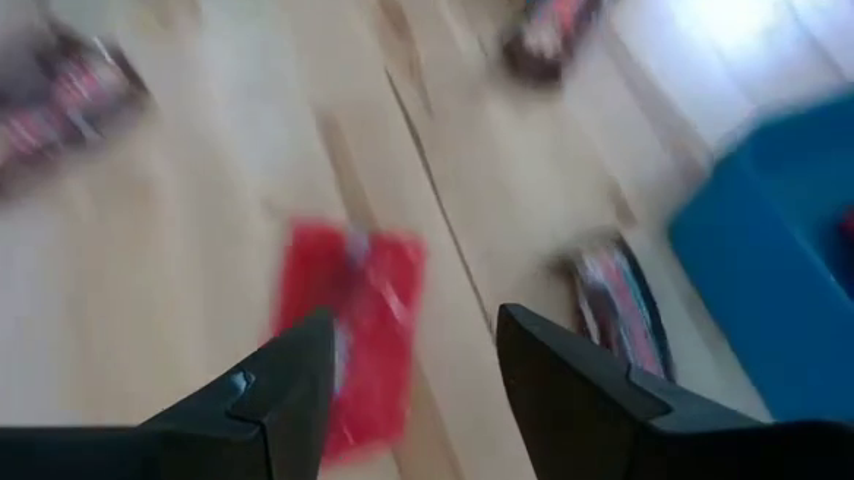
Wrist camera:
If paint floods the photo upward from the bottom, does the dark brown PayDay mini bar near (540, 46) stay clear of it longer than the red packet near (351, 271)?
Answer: yes
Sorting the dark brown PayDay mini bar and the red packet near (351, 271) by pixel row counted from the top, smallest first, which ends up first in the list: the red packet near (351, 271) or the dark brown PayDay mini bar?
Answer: the dark brown PayDay mini bar
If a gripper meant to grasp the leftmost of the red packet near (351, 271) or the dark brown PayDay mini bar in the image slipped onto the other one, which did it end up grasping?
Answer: the dark brown PayDay mini bar
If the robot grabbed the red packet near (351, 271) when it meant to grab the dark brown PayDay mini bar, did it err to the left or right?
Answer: left
